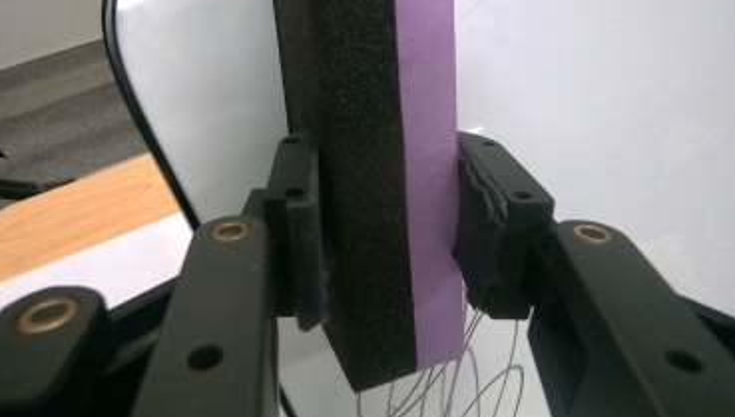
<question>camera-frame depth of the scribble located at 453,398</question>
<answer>0.177m.</answer>
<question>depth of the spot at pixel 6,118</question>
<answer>1.250m.</answer>
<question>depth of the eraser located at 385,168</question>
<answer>0.095m.</answer>
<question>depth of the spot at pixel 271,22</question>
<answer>0.122m.</answer>
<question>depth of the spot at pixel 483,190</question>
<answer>0.089m.</answer>
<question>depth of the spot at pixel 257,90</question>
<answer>0.125m.</answer>
